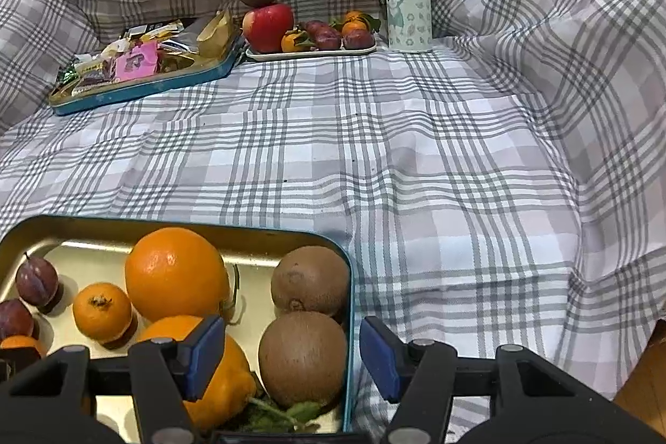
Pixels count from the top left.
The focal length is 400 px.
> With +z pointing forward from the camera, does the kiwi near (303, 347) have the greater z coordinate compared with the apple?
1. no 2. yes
1.
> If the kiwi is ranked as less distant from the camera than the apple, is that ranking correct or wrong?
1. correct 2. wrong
1.
